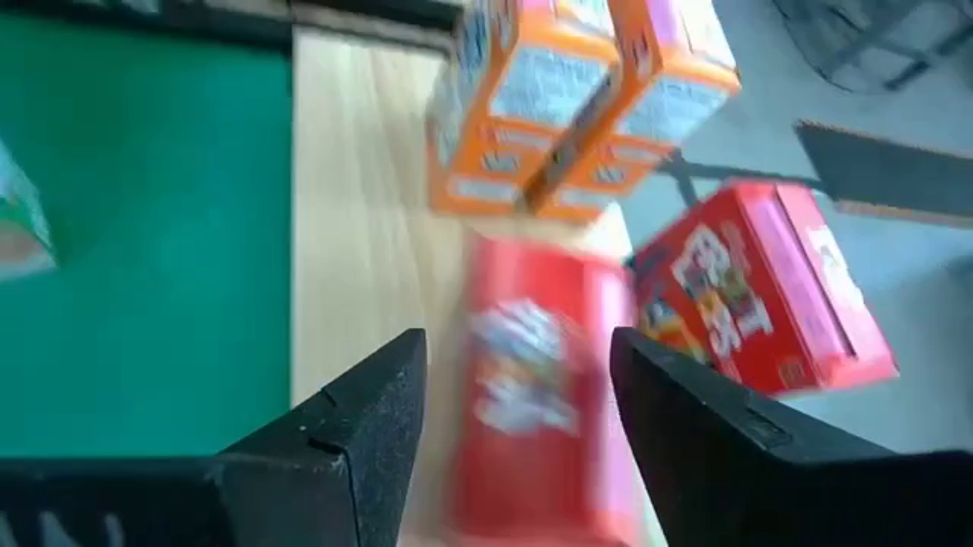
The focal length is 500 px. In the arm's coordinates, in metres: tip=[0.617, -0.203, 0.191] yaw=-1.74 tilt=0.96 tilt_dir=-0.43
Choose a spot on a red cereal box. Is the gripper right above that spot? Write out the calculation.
Red cereal box: pixel (748, 295)
Going straight down, the gripper lands at: (388, 476)
Error right in the image ≈ 0.089 m
Error up in the image ≈ 0.039 m
Image right, in the arm's axes = (cos(yaw), sin(yaw)) = (cos(-1.74), sin(-1.74)) = (-0.168, -0.986)
Image up, in the arm's axes = (-sin(yaw), cos(yaw)) = (0.986, -0.168)
Move = error right · image right + error up · image up = 0.089 · (-0.168, -0.986) + 0.039 · (0.986, -0.168) = (0.024, -0.094) m
New position = tip + move = (0.617, -0.203) + (0.024, -0.094) = (0.641, -0.297) m
Distance to move = √(0.024² + (-0.094)²) = 0.097 m
Lined up (within 0.02 m)? 0.097 ≥ 0.02, so no
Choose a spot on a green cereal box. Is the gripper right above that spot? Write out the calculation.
Green cereal box: pixel (25, 237)
Going straight down, the gripper lands at: (388, 476)
Error right in the image ≈ -0.169 m
Error up in the image ≈ 0.079 m
Image right, in the arm's axes = (cos(yaw), sin(yaw)) = (cos(-1.74), sin(-1.74)) = (-0.168, -0.986)
Image up, in the arm's axes = (-sin(yaw), cos(yaw)) = (0.986, -0.168)
Move = error right · image right + error up · image up = -0.169 · (-0.168, -0.986) + 0.079 · (0.986, -0.168) = (0.106, 0.153) m
New position = tip + move = (0.617, -0.203) + (0.106, 0.153) = (0.723, -0.050) m
Distance to move = √(0.106² + 0.153²) = 0.186 m
Lined up (within 0.02 m)? 0.186 ≥ 0.02, so no
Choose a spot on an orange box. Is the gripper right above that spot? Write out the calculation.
Orange box: pixel (528, 69)
Going straight down, the gripper lands at: (388, 476)
Error right in the image ≈ 0.010 m
Error up in the image ≈ 0.115 m
Image right, in the arm's axes = (cos(yaw), sin(yaw)) = (cos(-1.74), sin(-1.74)) = (-0.168, -0.986)
Image up, in the arm's axes = (-sin(yaw), cos(yaw)) = (0.986, -0.168)
Move = error right · image right + error up · image up = 0.010 · (-0.168, -0.986) + 0.115 · (0.986, -0.168) = (0.112, -0.029) m
New position = tip + move = (0.617, -0.203) + (0.112, -0.029) = (0.729, -0.232) m
Distance to move = √(0.112² + (-0.029)²) = 0.116 m
Lined up (within 0.02 m)? 0.116 ≥ 0.02, so no
